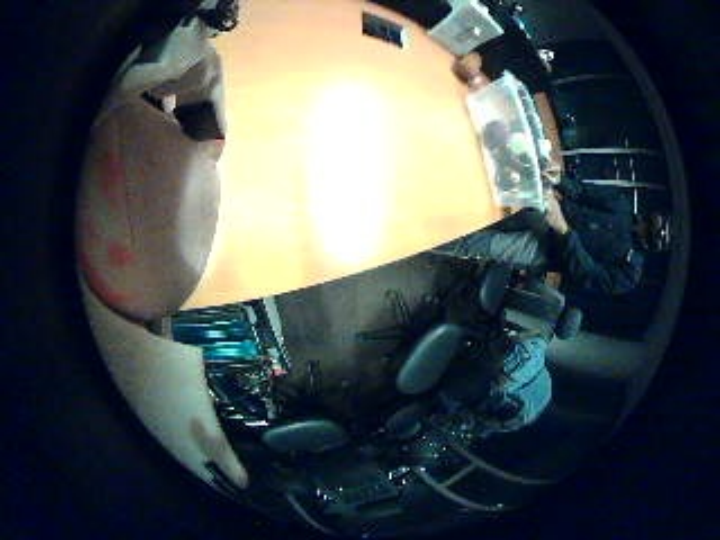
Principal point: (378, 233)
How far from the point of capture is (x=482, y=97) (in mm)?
412

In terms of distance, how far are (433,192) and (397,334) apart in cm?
132.8

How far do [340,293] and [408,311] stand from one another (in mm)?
644

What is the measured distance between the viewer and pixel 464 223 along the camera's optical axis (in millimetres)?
464

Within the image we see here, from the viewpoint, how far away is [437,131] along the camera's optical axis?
39.5 cm

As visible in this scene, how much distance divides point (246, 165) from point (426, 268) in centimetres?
143.5

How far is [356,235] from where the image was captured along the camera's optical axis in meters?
0.306

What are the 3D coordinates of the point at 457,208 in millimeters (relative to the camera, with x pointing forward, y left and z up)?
(445, -216, 62)

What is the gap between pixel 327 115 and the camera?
0.261 metres

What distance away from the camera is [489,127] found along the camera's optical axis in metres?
0.438

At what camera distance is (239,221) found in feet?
0.691

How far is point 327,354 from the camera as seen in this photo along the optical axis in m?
1.043

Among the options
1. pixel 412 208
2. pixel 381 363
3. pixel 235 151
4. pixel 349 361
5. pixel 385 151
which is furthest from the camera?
pixel 381 363

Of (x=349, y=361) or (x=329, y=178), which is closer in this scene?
(x=329, y=178)

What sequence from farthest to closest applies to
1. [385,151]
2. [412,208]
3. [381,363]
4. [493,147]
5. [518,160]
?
[381,363]
[493,147]
[518,160]
[412,208]
[385,151]

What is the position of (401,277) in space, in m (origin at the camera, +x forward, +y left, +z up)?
(1.302, -0.168, -0.378)

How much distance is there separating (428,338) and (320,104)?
1.041 m

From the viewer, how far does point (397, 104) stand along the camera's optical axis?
33.0cm

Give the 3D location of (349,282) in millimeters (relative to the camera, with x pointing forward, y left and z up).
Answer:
(1093, 205, -350)

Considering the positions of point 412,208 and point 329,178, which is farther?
point 412,208

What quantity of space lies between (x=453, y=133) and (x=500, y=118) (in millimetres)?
182

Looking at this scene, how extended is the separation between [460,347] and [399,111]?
1.368 meters

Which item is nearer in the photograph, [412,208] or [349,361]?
[412,208]
